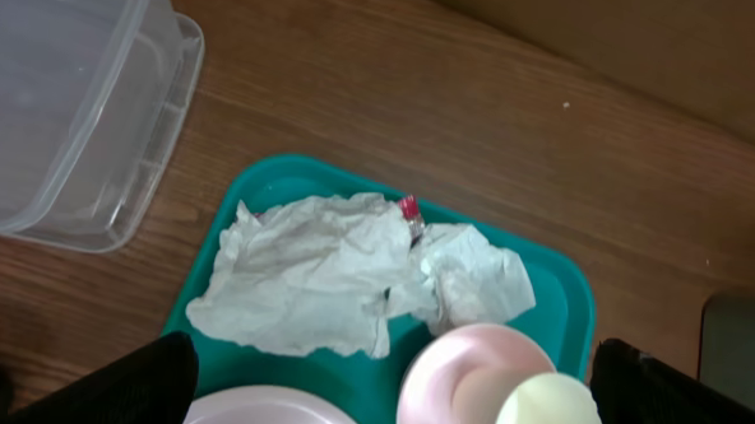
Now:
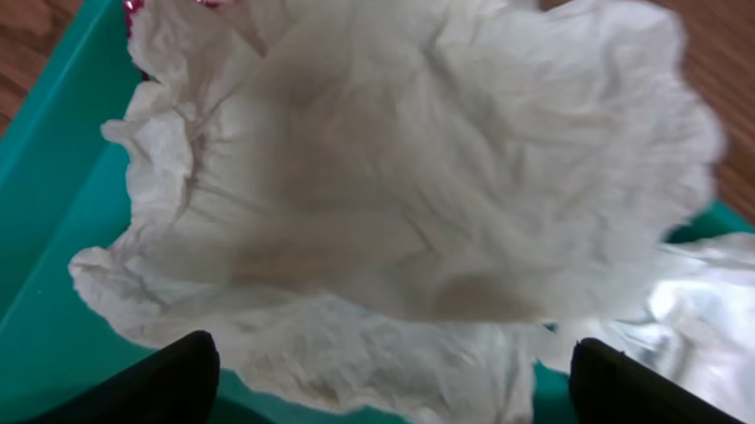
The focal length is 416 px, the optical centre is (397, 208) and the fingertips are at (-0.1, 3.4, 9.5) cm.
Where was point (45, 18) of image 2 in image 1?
[195, 214]
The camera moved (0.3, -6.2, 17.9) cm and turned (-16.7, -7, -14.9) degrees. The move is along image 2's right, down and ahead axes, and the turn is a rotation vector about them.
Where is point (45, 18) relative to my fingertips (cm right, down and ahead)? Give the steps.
In image 1: (195, 214)
Lens distortion: small
Without the rotation = (195, 214) rotated by (16.7, 7, 14.9) degrees = (266, 47)
Shift in x = 266 - 45 = 221 px
Pixels from centre = 266 - 397 = -131 px
Depth = (focal length × move right - pixels from centre × move ahead) / shift = (416 × 0.3 - (-131) × 17.9) / 221 = (124.8 - (-2344.9)) / 221 = 2469.7 / 221 = 11.2 cm
Right of the camera ≈ -9.6 cm
Down from the camera ≈ -5.2 cm
Offset = (right, down, depth) - fingertips = (-9.6, -5.2, 11.2) - (-0.1, 3.4, 9.5) = (-9.5, -8.6, 1.7) cm
Between the fingers? no
